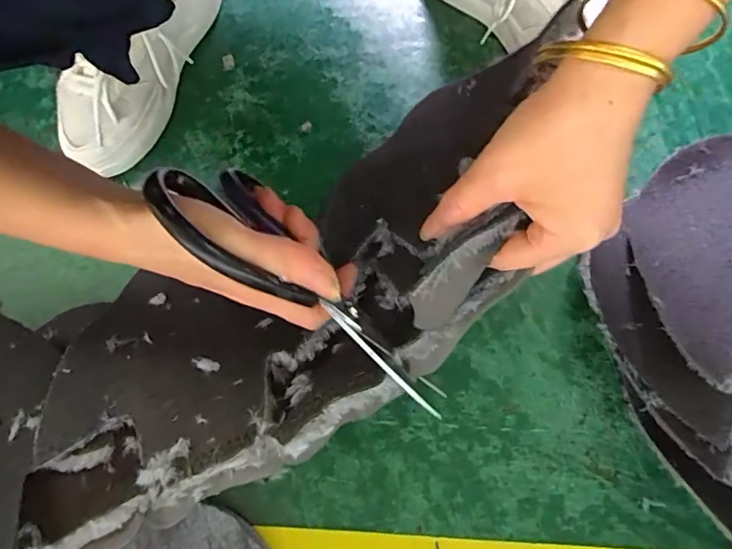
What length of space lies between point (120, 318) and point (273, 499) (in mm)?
184

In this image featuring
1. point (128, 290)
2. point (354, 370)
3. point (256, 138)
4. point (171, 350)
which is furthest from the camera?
point (256, 138)

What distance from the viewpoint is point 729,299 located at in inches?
12.31

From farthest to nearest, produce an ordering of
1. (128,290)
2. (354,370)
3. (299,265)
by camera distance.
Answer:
1. (128,290)
2. (354,370)
3. (299,265)

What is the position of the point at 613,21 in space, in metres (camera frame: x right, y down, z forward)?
(0.100, -0.102, 0.195)

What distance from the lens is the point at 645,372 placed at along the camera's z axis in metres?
0.334

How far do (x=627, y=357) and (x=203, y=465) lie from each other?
0.971ft

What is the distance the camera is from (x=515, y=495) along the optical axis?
369mm

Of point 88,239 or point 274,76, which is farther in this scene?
point 274,76

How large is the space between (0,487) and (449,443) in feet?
1.033

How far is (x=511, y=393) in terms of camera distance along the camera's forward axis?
0.389 meters

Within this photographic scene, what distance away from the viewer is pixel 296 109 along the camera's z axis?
1.534 feet

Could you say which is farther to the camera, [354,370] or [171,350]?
[171,350]

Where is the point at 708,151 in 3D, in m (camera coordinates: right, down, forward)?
(0.272, -0.098, 0.385)

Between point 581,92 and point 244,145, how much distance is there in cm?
33.5

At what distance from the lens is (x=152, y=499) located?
0.979 feet

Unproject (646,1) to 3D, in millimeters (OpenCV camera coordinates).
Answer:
(109, -106, 188)

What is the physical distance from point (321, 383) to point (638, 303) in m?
0.239

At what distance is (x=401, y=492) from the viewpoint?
0.373 m

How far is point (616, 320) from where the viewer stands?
0.358 metres

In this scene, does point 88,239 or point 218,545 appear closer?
point 88,239

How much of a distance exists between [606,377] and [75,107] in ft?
1.658

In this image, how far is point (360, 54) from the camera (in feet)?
1.588
